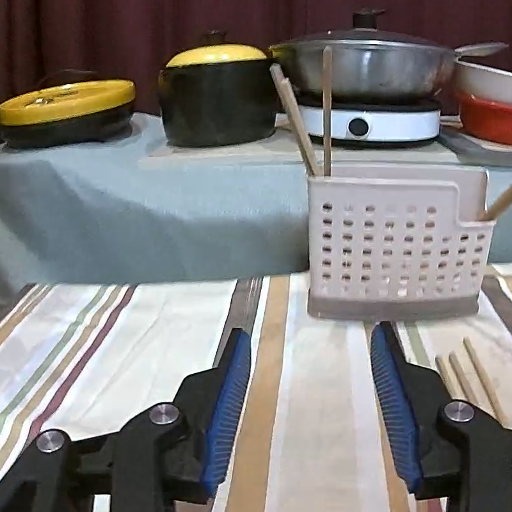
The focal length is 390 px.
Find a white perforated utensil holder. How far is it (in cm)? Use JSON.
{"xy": [399, 241], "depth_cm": 35.6}
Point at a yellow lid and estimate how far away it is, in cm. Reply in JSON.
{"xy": [61, 103], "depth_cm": 54.3}
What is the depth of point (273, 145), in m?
0.634
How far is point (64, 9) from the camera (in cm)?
80.0
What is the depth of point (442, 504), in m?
0.198
